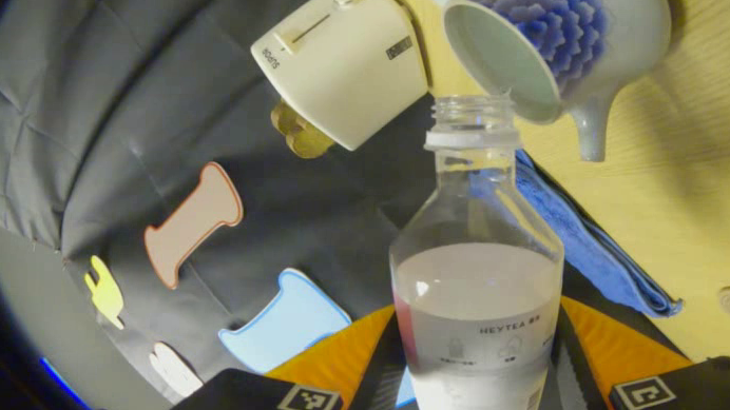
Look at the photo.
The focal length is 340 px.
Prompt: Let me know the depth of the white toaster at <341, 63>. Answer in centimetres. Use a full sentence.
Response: The white toaster at <341, 63> has a depth from the camera of 31.8 centimetres.

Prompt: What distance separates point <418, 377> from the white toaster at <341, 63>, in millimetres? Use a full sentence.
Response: The distance separating point <418, 377> and the white toaster at <341, 63> is roughly 315 millimetres.

